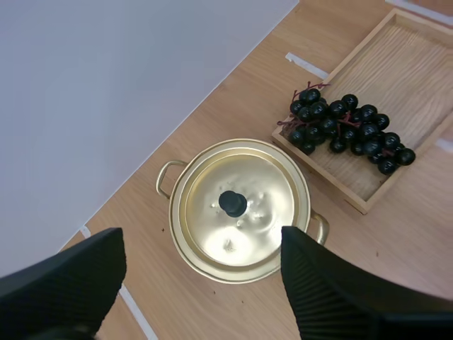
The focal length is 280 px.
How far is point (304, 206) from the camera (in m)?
0.300
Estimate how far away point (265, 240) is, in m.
0.302
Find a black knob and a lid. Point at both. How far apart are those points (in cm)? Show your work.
Black knob: at (231, 202), depth ≈ 29.8 cm
Lid: at (243, 189), depth ≈ 32.5 cm
Offset in the image plane ≈ 1.8 cm
Depth offset = 32.5 - 29.8 = 2.7 cm
Total distance = √(offset in the image plane² + depth offset²) = √(1.8² + 2.7²) = 3.2 cm
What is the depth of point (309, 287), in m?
0.082
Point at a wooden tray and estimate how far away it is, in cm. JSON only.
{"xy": [398, 71], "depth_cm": 38.3}
